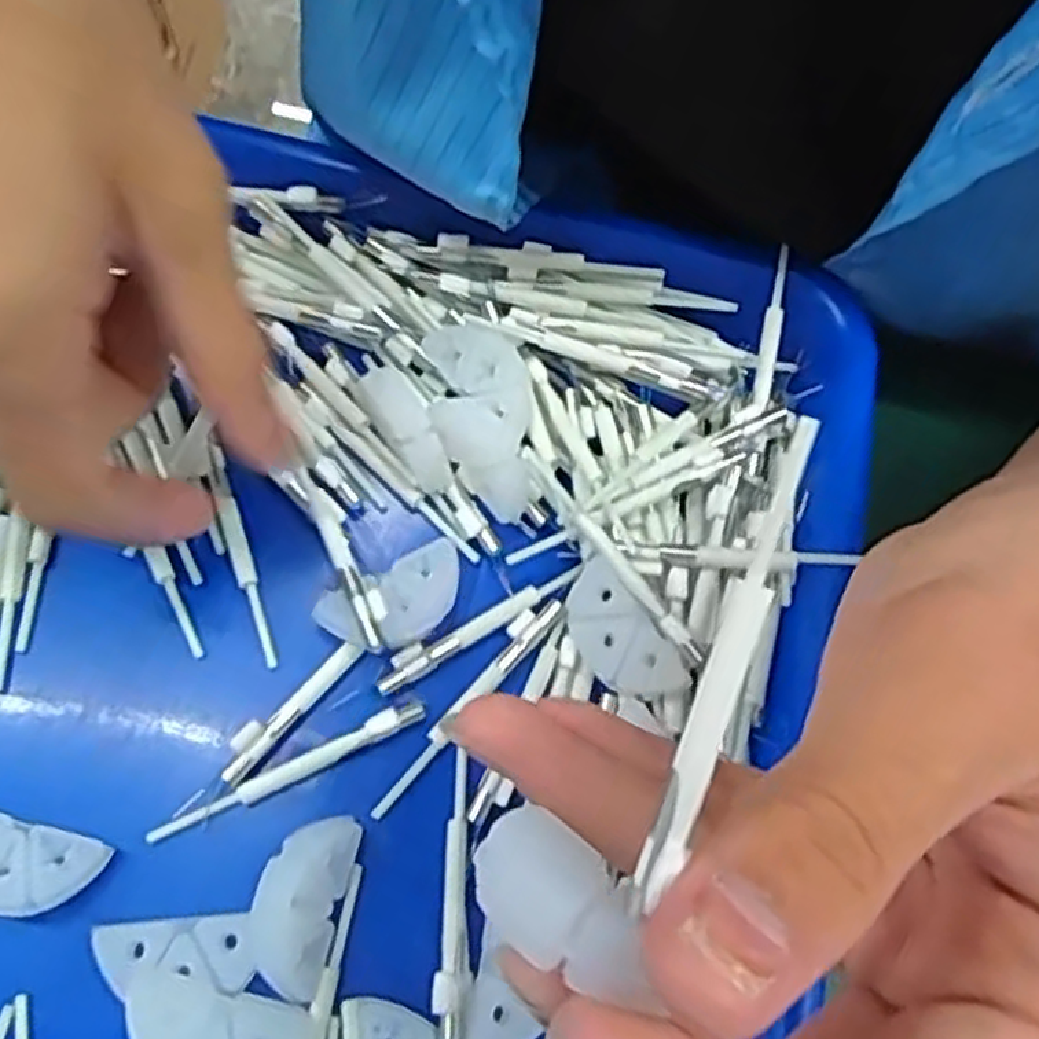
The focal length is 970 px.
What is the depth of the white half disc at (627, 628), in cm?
24.4
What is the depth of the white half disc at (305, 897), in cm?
21.8
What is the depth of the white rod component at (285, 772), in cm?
23.3
